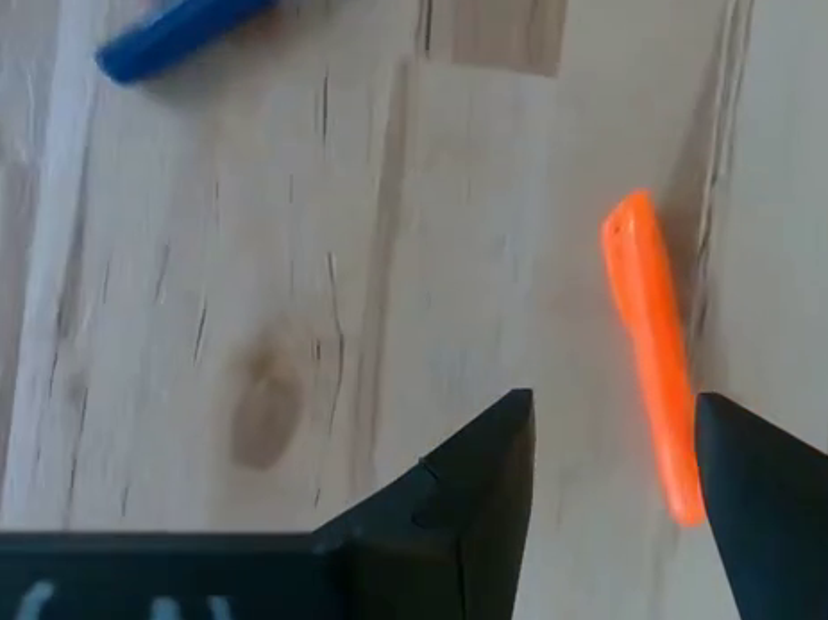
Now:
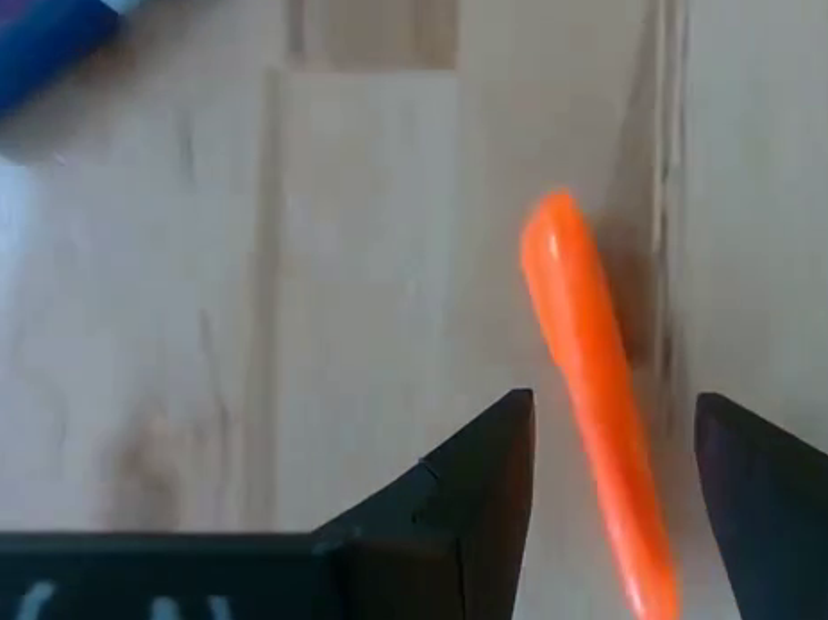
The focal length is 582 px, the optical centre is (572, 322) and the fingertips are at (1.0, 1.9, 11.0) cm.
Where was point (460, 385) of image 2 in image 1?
[542, 341]
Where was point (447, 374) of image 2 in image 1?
[533, 329]
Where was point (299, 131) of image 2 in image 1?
[423, 112]
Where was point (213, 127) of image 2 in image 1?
[348, 100]
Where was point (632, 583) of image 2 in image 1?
[674, 491]
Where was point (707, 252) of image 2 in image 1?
[739, 247]
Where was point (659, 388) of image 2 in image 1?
[693, 343]
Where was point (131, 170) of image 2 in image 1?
[274, 129]
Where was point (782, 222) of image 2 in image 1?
[797, 228]
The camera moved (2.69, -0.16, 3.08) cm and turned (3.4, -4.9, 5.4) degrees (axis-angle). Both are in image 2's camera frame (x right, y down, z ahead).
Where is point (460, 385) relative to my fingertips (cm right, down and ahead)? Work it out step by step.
Same point in image 1: (542, 341)
Lens distortion: small
Corrected for the turn = (542, 341) rotated by (-3.4, 4.9, -5.4) degrees = (595, 376)
Disparity in x = 595 - 460 = 135 px
Pixels from centre = 595 - 572 = 23 px
Depth = (focal length * move right - pixels from centre * move ahead) / disparity = (582 * 2.69 - 23 * 3.08) / 135 = (1565.58 - 70.84) / 135 = 1494.74 / 135 = 11.1 cm
Right of the camera = (x - centre x) * depth / focal length = (460 - 572) * 11.1 / 582 = -2.1 cm
Down from the camera = (y - centre y) * depth / focal length = (385 - 322) * 11.1 / 582 = 1.2 cm
From the fingertips = (right, down, depth) - fingertips = (-2.1, 1.2, 11.1) - (1.0, 1.9, 11.0) = (-3.1, -0.7, 0.1) cm
Would the fingertips close on that exact spot? maybe
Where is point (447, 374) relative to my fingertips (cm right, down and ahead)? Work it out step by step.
Same point in image 1: (533, 329)
Lens distortion: small
Corrected for the turn = (533, 329) rotated by (-3.4, 4.9, -5.4) degrees = (585, 365)
Disparity in x = 585 - 447 = 138 px
Pixels from centre = 585 - 572 = 13 px
Depth = (focal length * move right - pixels from centre * move ahead) / disparity = (582 * 2.69 - 13 * 3.08) / 138 = (1565.58 - 40.04) / 138 = 1525.54 / 138 = 11.1 cm
Right of the camera = (x - centre x) * depth / focal length = (447 - 572) * 11.1 / 582 = -2.4 cm
Down from the camera = (y - centre y) * depth / focal length = (374 - 322) * 11.1 / 582 = 1.0 cm
From the fingertips = (right, down, depth) - fingertips = (-2.4, 1.0, 11.1) - (1.0, 1.9, 11.0) = (-3.4, -0.9, 0.1) cm
Would the fingertips close on that exact spot? maybe
